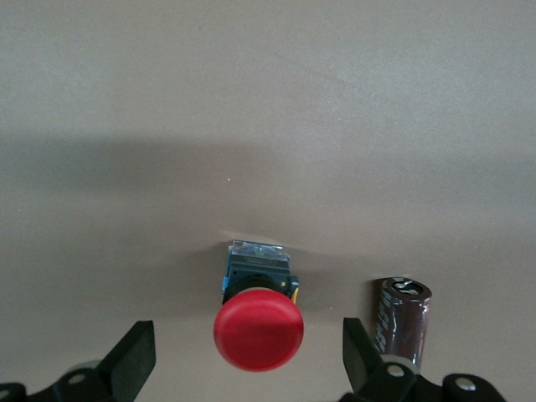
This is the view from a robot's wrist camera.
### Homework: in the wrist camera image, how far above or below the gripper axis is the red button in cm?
The red button is 1.6 cm up.

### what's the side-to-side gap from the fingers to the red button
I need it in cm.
My estimate is 0.6 cm to the right.

